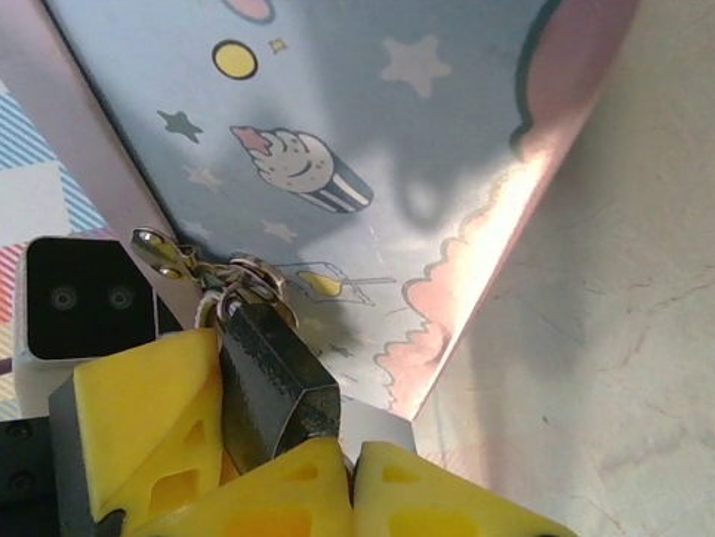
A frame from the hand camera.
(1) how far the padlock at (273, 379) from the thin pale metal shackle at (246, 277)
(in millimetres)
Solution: 28 mm
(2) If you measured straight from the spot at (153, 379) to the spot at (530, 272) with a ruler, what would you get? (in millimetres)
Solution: 172 mm
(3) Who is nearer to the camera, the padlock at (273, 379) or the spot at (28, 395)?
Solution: The padlock at (273, 379)
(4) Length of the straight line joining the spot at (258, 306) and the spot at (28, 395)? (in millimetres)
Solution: 107 mm
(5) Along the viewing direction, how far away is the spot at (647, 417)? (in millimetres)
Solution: 182 mm
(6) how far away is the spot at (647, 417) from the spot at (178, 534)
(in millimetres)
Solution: 160 mm
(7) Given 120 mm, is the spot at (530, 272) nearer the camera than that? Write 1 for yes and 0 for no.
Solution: 0
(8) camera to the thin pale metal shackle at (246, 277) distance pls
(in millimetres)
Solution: 125 mm
